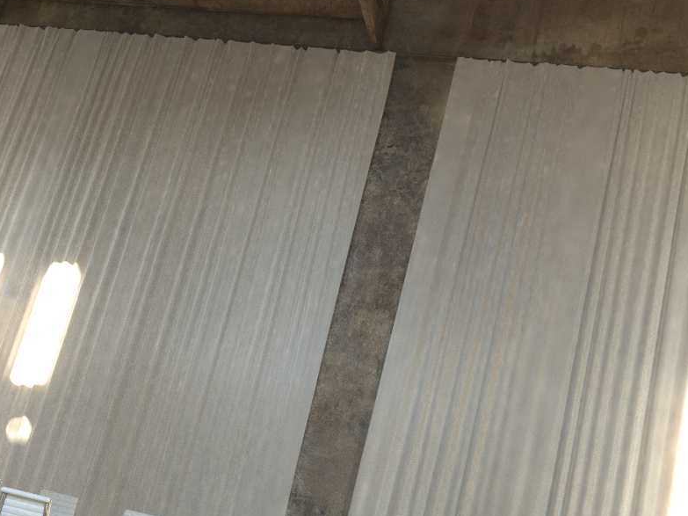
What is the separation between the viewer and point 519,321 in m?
10.6

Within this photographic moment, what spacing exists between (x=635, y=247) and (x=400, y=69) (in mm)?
4715

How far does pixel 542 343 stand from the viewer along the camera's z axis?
1032cm

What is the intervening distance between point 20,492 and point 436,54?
31.1 ft

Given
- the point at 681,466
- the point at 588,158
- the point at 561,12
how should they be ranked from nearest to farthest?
the point at 681,466 → the point at 588,158 → the point at 561,12

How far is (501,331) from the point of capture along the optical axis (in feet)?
34.4

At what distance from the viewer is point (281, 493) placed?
10.3 metres

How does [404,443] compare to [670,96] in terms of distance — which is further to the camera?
[670,96]

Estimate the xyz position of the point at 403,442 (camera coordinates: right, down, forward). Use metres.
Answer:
(0.81, 2.50, 10.29)

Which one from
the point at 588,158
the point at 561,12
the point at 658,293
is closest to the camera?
the point at 658,293

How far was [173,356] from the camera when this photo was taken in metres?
11.5

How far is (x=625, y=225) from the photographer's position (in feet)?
35.4

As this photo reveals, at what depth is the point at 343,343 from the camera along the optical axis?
440 inches

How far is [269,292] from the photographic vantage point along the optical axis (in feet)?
37.9

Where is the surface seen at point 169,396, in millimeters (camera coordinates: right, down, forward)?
(-2565, 2028, 11254)

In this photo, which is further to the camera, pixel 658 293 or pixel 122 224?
pixel 122 224

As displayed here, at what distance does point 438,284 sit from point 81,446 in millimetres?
5764

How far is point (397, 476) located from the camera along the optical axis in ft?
33.2

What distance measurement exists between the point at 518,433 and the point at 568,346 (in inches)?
54.0

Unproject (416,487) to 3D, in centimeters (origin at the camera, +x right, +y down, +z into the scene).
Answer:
(95, 303, 992)

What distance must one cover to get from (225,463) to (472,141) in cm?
596

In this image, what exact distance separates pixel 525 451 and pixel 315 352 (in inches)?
128

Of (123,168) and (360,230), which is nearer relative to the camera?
(360,230)
